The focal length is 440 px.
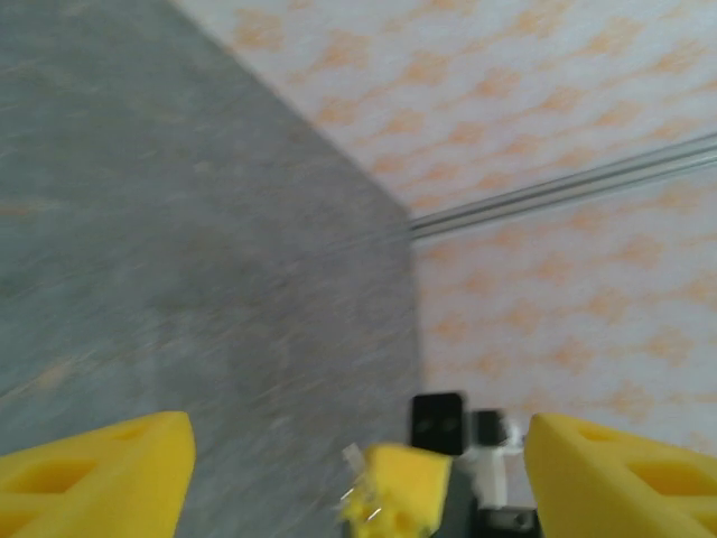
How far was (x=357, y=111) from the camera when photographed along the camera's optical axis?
1.858 feet

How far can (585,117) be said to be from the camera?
587mm

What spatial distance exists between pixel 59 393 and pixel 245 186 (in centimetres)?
24.8

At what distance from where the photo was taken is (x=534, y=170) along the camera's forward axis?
708 millimetres

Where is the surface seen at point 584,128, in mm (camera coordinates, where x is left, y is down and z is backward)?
(-322, -197, -609)

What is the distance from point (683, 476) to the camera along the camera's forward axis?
6.9 cm

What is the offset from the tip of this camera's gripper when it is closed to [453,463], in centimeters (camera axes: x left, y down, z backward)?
(-4.7, 5.8, -11.7)

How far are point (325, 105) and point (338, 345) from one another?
29.9 cm

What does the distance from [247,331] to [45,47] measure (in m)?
0.26

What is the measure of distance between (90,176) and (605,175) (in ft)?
2.31

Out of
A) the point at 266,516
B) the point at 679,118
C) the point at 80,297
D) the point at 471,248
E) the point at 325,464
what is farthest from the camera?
the point at 471,248

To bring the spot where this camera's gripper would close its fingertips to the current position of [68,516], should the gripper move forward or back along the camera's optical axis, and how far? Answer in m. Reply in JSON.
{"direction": "back", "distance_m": 0.037}

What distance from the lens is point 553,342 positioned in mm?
684

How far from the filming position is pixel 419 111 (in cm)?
57.1

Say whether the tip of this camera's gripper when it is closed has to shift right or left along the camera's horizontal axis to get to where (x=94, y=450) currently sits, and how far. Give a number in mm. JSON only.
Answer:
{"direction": "left", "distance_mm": 44}

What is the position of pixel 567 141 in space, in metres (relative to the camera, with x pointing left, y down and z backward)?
(-0.312, -0.186, -0.636)

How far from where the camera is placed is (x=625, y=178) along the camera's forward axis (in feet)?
2.21

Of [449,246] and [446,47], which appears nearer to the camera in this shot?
[446,47]

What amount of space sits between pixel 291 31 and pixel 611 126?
0.45 m

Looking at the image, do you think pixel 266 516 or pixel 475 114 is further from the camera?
pixel 475 114

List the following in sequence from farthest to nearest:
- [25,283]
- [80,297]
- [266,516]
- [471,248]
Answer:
[471,248], [266,516], [80,297], [25,283]

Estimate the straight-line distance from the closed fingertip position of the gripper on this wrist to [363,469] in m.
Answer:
0.11

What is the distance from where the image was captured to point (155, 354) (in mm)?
317

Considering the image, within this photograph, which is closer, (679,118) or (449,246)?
(679,118)

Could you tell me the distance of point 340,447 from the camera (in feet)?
1.59

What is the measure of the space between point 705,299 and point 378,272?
45.1cm

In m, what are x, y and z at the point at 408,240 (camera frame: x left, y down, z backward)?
(-0.098, -0.052, -0.782)
